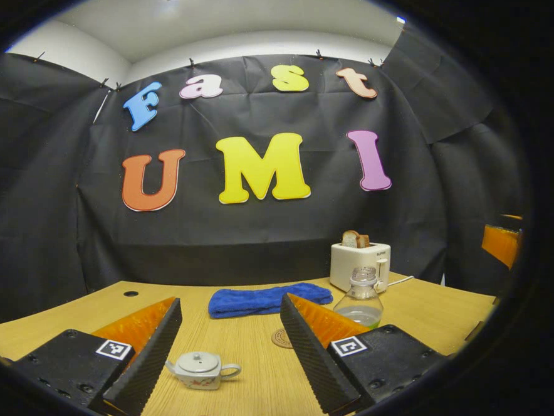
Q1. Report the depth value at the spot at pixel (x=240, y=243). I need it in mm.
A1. 652 mm

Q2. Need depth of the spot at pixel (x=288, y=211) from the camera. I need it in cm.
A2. 68.8 cm

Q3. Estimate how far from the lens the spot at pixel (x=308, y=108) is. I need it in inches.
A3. 30.5 in

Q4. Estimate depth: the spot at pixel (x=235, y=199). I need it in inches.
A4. 26.7 in

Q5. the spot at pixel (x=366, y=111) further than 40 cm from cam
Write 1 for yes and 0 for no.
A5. 1

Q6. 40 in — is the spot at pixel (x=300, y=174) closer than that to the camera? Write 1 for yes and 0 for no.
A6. 1

